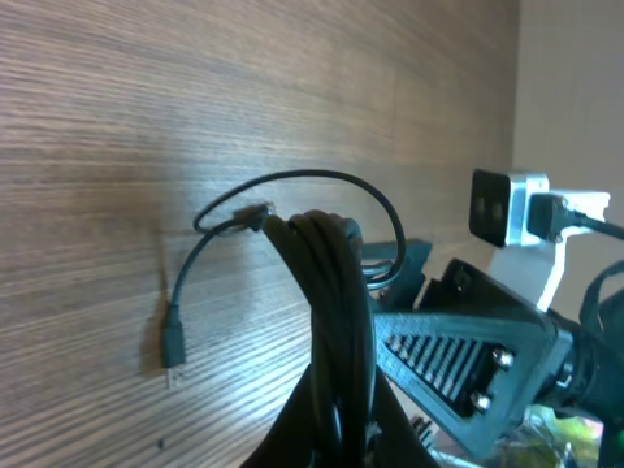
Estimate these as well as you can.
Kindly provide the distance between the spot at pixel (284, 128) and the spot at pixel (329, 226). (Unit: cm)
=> Close to 25.0 cm.
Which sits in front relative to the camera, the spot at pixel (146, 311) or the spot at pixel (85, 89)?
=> Pretty sure it's the spot at pixel (85, 89).
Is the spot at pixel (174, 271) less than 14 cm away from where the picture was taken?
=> no
